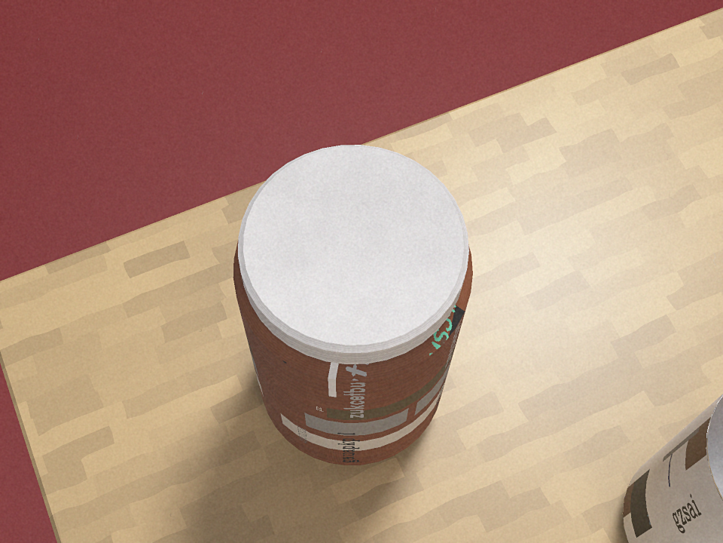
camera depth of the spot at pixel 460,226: 340 mm
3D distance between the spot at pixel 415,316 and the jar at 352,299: 21 mm
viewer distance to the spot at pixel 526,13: 1596 mm
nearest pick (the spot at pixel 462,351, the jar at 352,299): the jar at 352,299
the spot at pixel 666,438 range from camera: 460 mm
